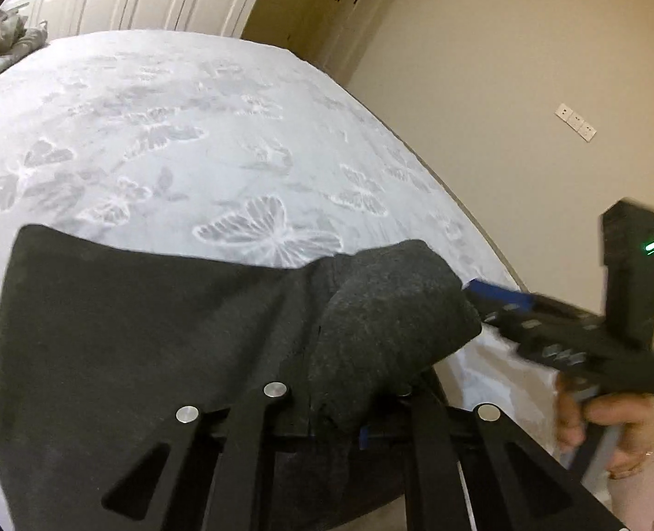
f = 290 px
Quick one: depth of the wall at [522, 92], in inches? Somewhere near 42.5 inches.
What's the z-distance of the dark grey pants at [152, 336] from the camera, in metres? Approximately 0.154 metres.
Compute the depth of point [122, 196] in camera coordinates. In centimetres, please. 21.3 centimetres.
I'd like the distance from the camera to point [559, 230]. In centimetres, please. 106.1 centimetres from the camera.
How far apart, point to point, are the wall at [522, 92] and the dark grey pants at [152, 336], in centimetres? It's about 180.8 centimetres.
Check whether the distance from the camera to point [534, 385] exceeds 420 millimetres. No.
